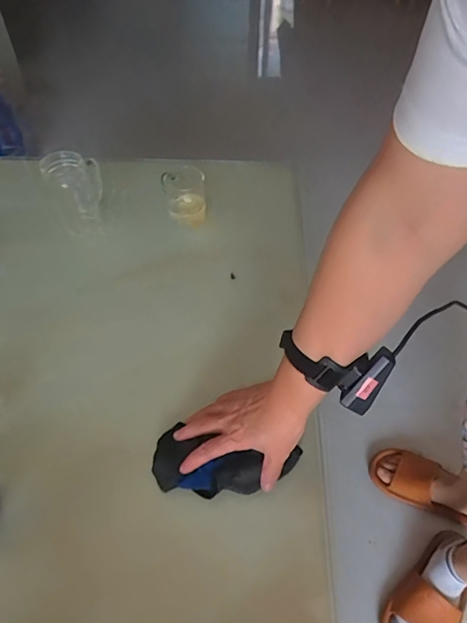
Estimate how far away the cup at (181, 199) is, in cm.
83.0
